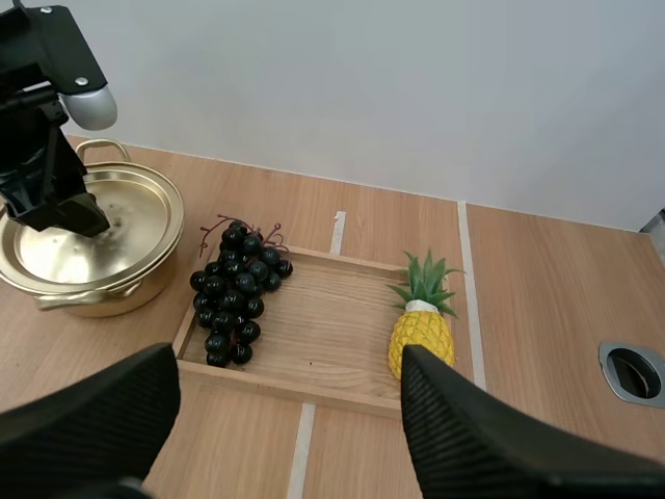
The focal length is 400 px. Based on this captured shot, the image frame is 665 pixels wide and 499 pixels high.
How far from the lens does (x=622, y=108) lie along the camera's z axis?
436mm

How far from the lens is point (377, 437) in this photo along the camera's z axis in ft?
1.177

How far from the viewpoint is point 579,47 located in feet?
1.290

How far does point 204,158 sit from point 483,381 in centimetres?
45.3

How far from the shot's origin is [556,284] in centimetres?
49.2

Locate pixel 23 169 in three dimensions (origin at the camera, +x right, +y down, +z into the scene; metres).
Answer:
(-0.219, -0.059, 0.280)

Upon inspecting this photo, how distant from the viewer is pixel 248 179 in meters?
0.548

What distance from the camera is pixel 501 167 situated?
0.514 meters

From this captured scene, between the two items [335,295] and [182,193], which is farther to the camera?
[182,193]

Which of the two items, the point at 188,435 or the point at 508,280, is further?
the point at 508,280

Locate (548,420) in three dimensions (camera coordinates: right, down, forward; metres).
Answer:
(0.205, 0.161, 0.385)

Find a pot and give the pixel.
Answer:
(87, 241)

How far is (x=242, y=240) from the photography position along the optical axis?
1.357 feet

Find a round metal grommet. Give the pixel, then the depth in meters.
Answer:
(635, 370), 0.431 meters

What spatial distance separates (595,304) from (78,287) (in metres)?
0.549

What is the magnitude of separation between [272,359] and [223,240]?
5.15 inches

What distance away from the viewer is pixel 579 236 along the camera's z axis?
549 mm

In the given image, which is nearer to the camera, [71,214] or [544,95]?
[71,214]

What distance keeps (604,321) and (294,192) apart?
409mm
